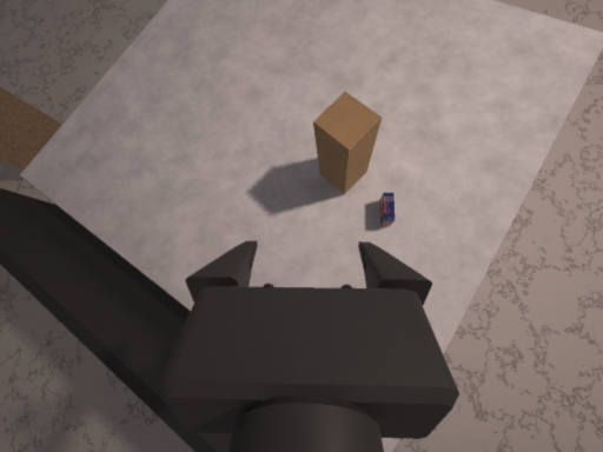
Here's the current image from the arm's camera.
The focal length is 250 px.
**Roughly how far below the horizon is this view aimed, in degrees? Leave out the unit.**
75

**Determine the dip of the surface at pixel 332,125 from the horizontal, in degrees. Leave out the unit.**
0

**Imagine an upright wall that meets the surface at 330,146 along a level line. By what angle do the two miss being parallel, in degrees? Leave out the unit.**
0

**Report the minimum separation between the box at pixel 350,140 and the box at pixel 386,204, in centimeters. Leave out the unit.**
6.6

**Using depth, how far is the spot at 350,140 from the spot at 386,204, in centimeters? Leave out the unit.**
18.2

